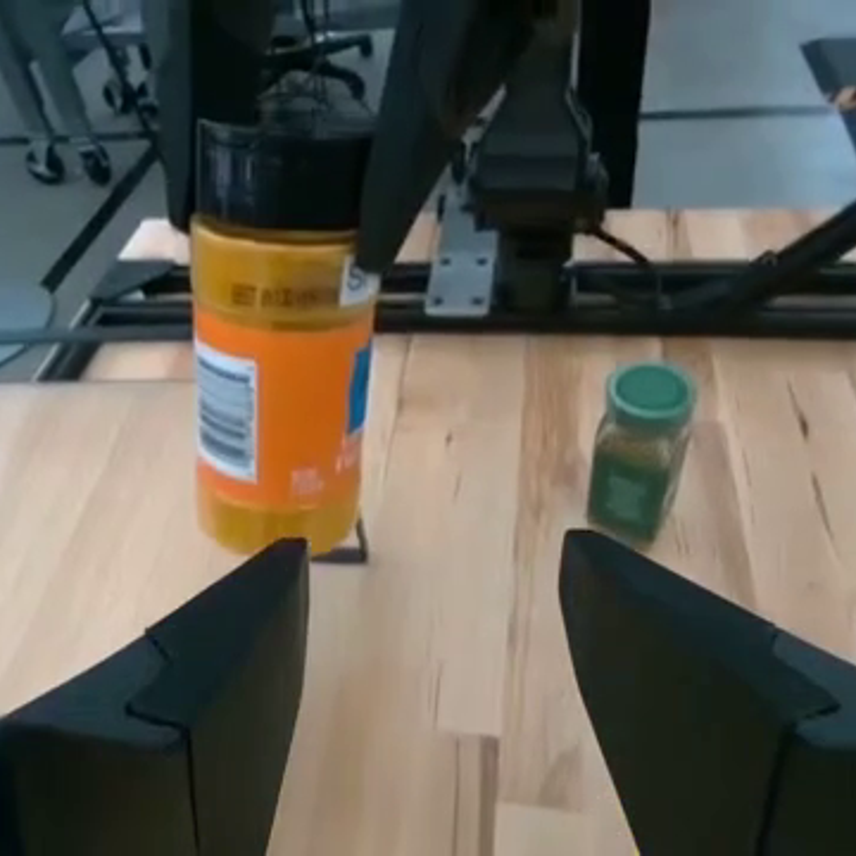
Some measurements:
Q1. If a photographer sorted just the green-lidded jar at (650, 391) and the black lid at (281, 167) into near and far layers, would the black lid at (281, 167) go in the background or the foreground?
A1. the foreground

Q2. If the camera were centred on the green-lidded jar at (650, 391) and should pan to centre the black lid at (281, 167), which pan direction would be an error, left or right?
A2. right

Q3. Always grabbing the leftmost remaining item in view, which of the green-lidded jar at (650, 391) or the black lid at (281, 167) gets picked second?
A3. the green-lidded jar

